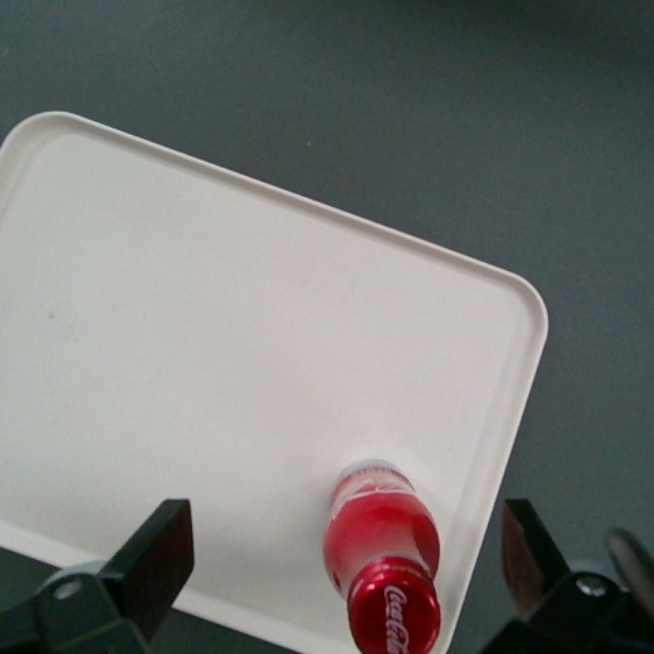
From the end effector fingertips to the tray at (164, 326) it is 225 mm.
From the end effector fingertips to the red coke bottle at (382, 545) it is 53 mm.
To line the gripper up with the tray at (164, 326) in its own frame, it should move 125 mm left and 31 mm up.
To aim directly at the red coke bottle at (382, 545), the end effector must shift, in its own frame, down.
